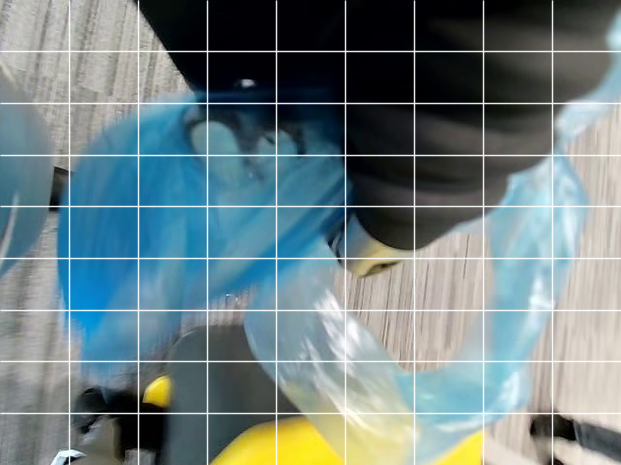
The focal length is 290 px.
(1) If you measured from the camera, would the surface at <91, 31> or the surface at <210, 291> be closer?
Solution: the surface at <210, 291>
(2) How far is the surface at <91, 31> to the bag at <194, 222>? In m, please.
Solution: 0.583 m
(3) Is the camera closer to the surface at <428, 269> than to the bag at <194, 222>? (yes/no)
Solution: no
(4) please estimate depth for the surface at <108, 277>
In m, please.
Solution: 0.123 m
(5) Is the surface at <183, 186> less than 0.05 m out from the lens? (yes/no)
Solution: no
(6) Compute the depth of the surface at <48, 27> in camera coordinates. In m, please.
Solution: 0.436 m
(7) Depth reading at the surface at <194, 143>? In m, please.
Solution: 0.098 m
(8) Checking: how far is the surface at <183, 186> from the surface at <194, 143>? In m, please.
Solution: 0.015 m
